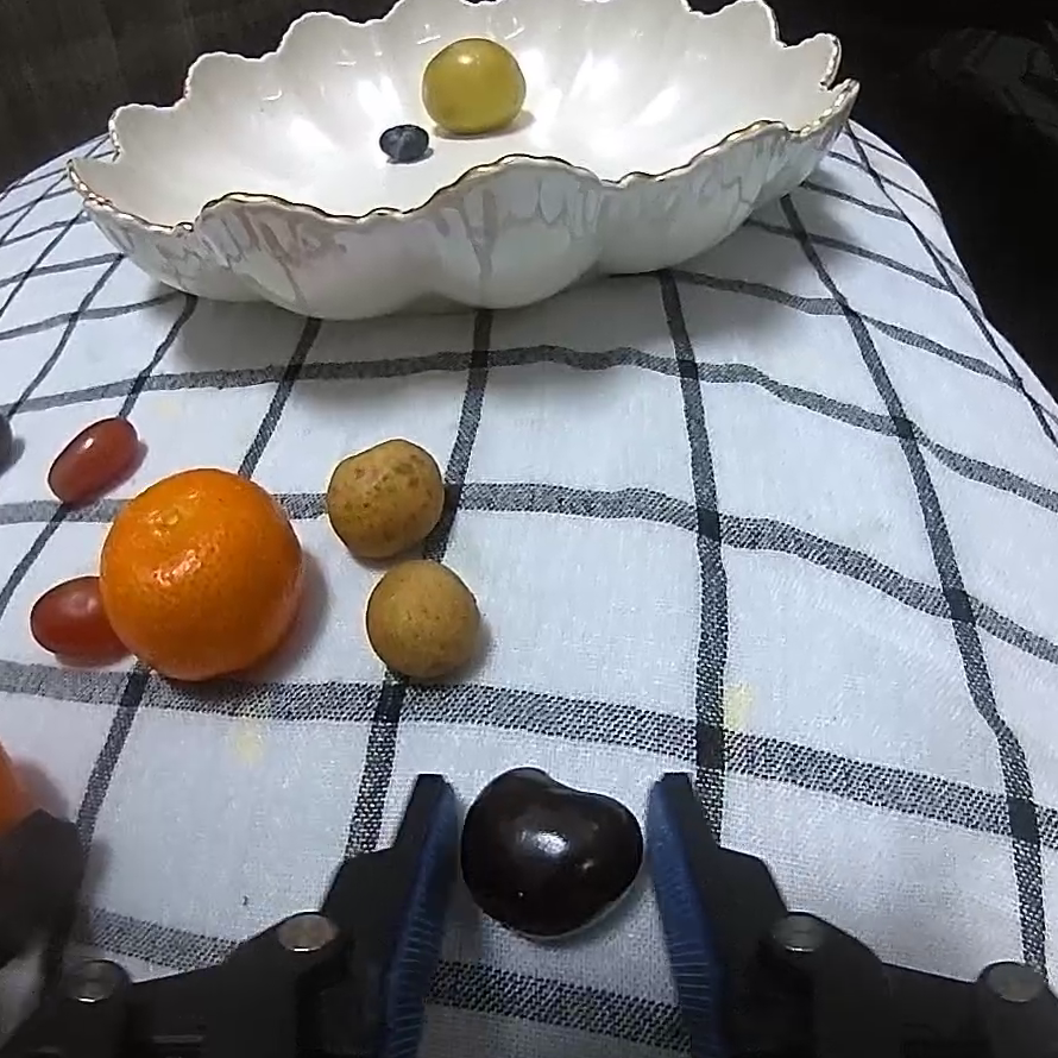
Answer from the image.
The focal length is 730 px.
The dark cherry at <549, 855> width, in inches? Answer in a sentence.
A grasp on the dark cherry at <549, 855> requires a jaw opening of about 1.1 inches.
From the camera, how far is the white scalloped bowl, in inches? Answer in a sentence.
The camera sees the white scalloped bowl at a depth of 10.9 inches.
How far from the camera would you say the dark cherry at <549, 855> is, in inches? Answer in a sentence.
The z-distance from the camera to the dark cherry at <549, 855> is 4.2 inches.
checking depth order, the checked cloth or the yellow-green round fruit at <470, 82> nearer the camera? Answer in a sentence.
In the comparison between the checked cloth and the yellow-green round fruit at <470, 82>, the closer to the camera is the checked cloth.
